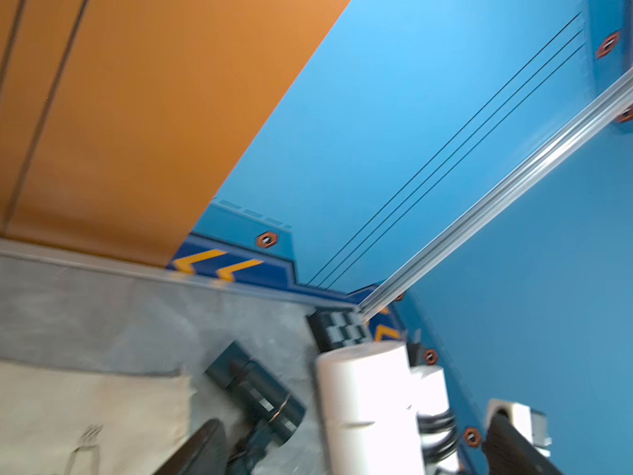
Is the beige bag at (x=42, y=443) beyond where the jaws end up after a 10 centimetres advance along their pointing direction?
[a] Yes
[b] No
a

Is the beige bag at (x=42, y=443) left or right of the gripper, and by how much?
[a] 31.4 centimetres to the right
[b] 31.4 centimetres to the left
b

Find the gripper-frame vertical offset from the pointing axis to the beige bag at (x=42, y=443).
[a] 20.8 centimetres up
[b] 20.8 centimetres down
b

